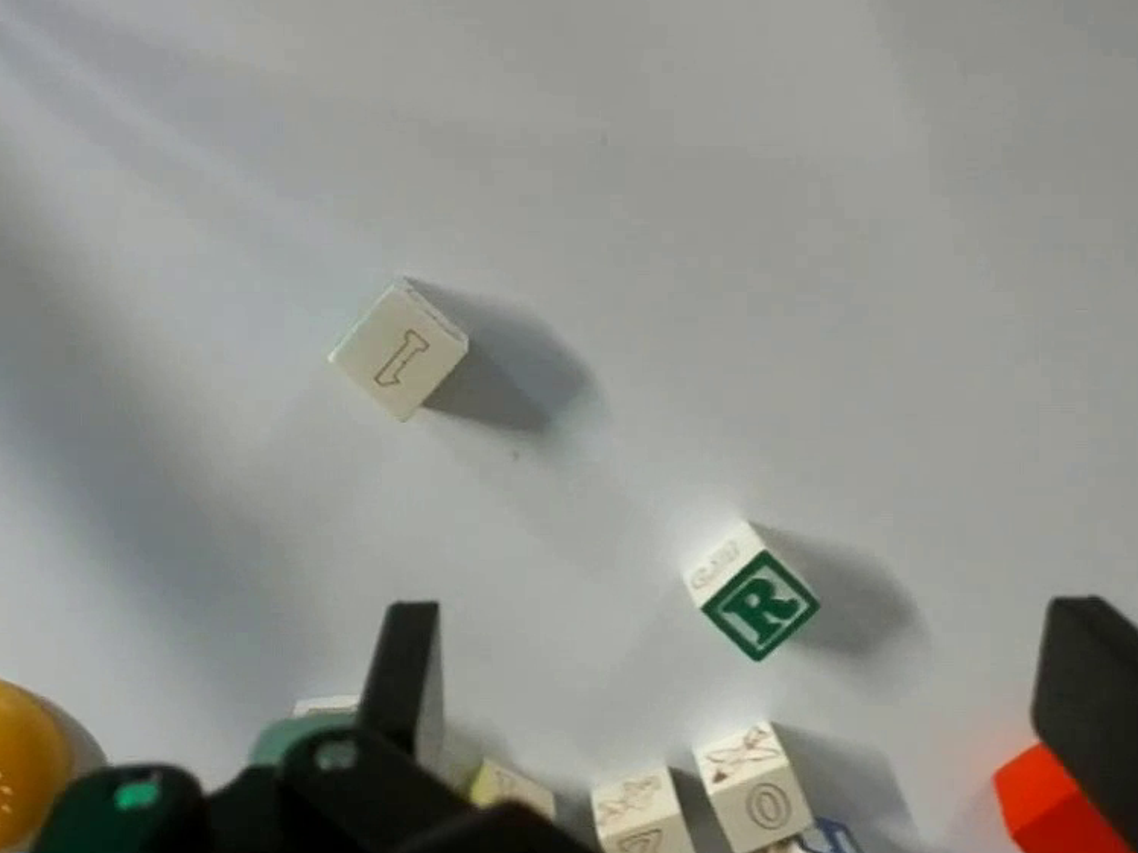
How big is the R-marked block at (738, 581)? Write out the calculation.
Physical size ≈ 3.9 cm
Opposite edges: (710, 549), (788, 636)
Size in the image = √((788 − 710)² + (636 − 549)²) = 117 px
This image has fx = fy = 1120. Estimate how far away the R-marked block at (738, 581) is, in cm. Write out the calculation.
Distance = focal length × physical size ÷ size in the image = 1120 × 3.9 ÷ 117 = 37.3 cm
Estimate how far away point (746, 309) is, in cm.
36.9
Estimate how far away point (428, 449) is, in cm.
38.0
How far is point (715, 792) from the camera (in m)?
0.392
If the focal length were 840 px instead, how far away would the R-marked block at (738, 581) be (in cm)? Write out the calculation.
Distance = focal length × physical size ÷ size in the image = 840 × 3.9 ÷ 117 = 28.0 cm
